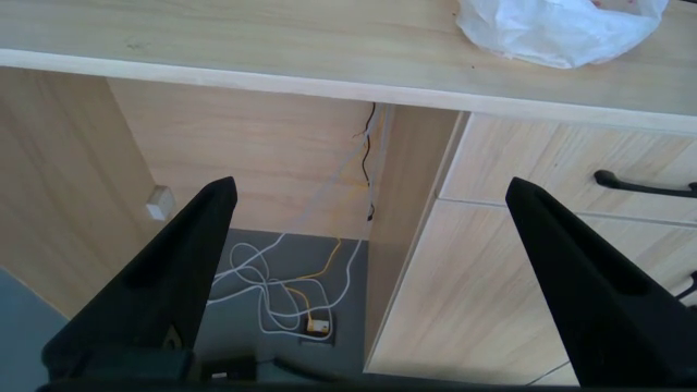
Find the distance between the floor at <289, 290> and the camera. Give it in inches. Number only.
48.2

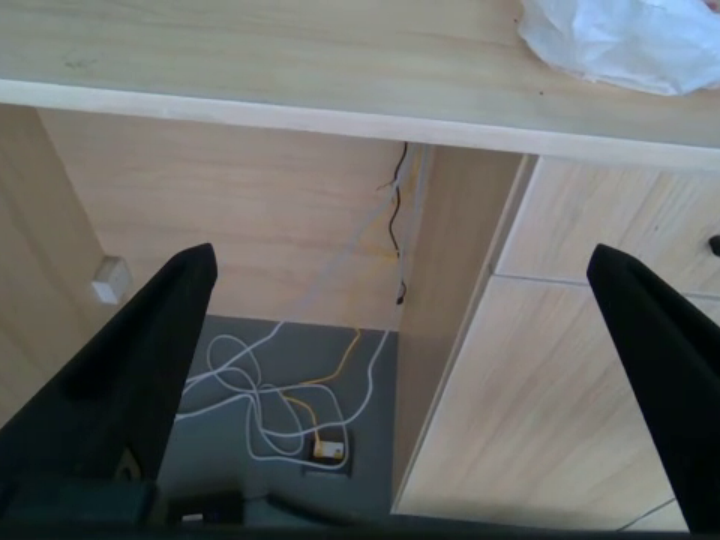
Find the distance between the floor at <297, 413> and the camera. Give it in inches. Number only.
47.4

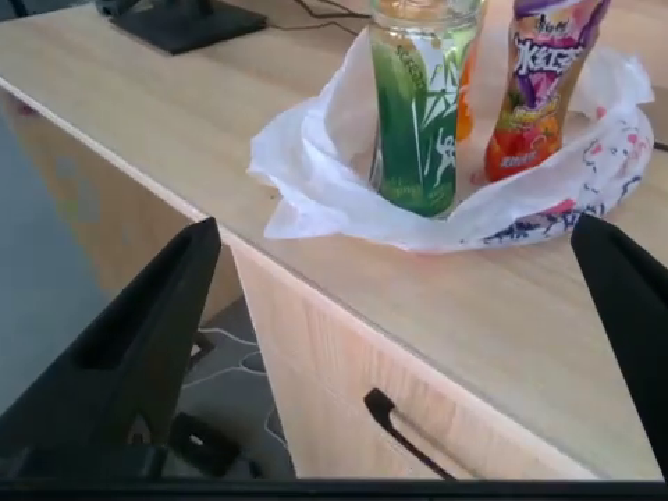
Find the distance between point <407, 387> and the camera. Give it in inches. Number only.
12.6

